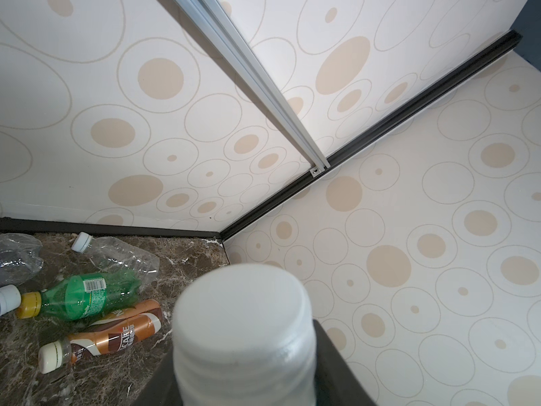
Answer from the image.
How far back from the lens is point (155, 32), in centimetres? Format: JSON
Answer:
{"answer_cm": 24.4}
How far back from the lens is point (404, 156), in centimetres? Format: JSON
Answer:
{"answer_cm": 67.4}
How far back from the lens is point (238, 22), in centimetres? Format: JSON
Answer:
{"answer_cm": 27.5}
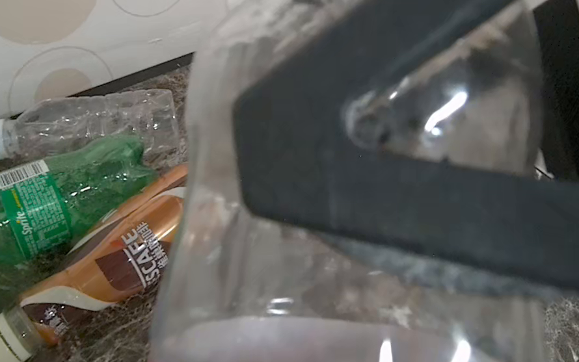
How far back from the lens is point (82, 310), in centimetres? Format: JSON
Answer:
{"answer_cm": 31.4}
How far back from the lens is point (87, 270), in centimetres? Format: JSON
Answer:
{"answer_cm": 31.2}
How far back from the lens is point (62, 147), in centimetres? Format: JSON
Answer:
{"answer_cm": 40.3}
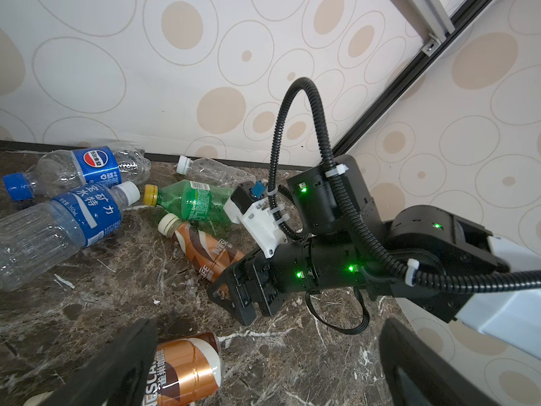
How far back from the lens is point (459, 109), in centimetres? Format: JSON
Answer:
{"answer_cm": 53.3}
How far back from the lens is point (18, 296), in centimetres? Format: JSON
Answer:
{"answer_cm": 23.4}
How far back from the lens is point (503, 365), in centimetres? Format: JSON
Answer:
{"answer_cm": 49.6}
